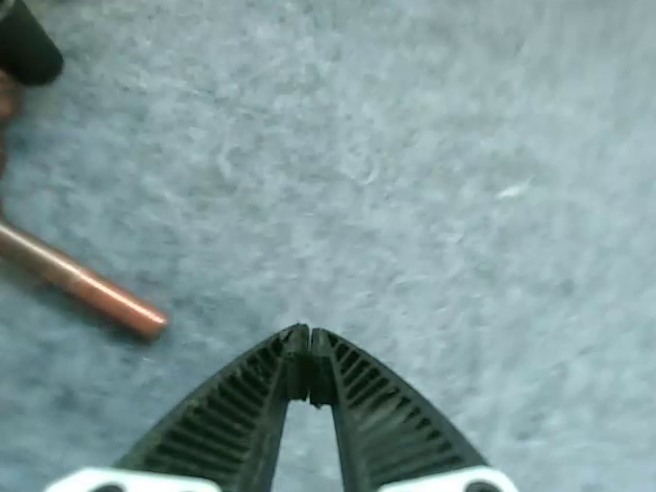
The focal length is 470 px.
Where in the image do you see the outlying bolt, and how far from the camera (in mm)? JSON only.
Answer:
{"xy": [79, 281], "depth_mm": 142}

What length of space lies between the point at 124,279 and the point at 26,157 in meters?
0.054

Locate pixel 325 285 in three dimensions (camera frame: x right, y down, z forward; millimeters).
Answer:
(-1, 13, 158)

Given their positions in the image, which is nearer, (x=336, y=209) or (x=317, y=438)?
(x=317, y=438)

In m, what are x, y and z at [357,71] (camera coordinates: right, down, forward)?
(0.012, -0.069, 0.186)

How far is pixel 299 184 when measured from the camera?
0.551ft

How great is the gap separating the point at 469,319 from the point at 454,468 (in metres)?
0.089

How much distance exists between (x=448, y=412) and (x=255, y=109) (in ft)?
0.413

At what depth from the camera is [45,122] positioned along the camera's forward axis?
0.163 m

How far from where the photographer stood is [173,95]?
173 mm

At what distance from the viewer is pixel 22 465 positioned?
5.18 inches

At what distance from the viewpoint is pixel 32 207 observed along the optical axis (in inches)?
6.06

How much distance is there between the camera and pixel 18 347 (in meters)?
0.141

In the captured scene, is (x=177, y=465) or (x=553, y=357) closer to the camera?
(x=177, y=465)

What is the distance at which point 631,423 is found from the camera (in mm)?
160

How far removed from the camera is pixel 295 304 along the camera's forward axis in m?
0.155

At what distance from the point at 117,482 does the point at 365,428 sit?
0.139 ft

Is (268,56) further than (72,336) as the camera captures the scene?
Yes
